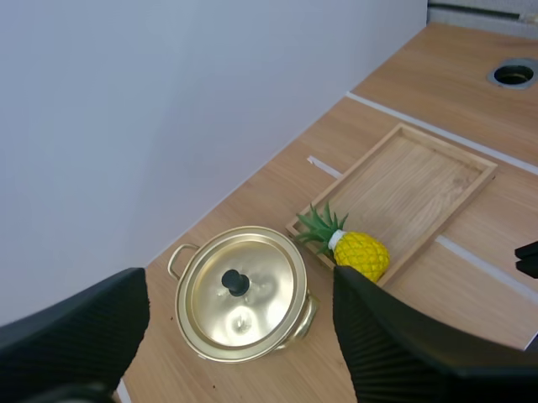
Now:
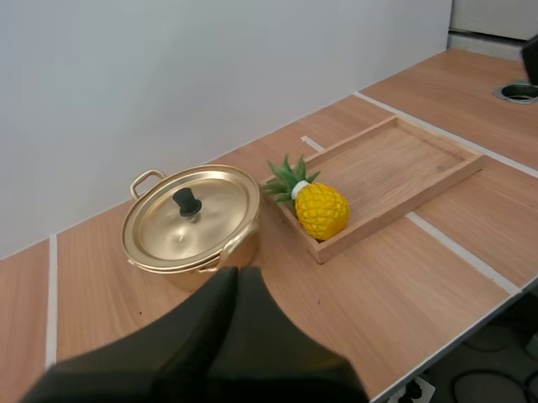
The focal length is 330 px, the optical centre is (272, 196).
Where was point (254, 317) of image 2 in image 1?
on the gripper
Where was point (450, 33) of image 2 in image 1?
[429, 7]
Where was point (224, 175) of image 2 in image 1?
[258, 237]
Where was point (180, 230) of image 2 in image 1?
[237, 312]
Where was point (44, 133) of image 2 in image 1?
[60, 231]
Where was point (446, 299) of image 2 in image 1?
[494, 326]
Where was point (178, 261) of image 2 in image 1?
[246, 348]
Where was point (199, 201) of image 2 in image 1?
[245, 277]
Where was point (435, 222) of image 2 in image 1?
[464, 243]
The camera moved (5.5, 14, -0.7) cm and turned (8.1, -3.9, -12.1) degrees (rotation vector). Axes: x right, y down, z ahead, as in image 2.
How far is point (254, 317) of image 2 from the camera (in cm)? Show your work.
In image 1: it moves with the camera, so can't triangulate
Depth ≈ 7.9 cm
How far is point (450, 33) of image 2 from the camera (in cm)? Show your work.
In image 1: (429, 7)
Lens distortion: small
Without the rotation = (429, 7) rotated by (-8.1, 3.9, 12.1) degrees = (478, 96)
Shift in y = 96 - 33 = 63 px
Pixels from centre = 96 - 196 = -100 px
Depth = (focal length × move down - pixels from centre × move ahead) / shift = (330 × 14 - (-100) × (-0.7)) / 63 = (4620 - 70) / 63 = 4550 / 63 = 72.2 cm
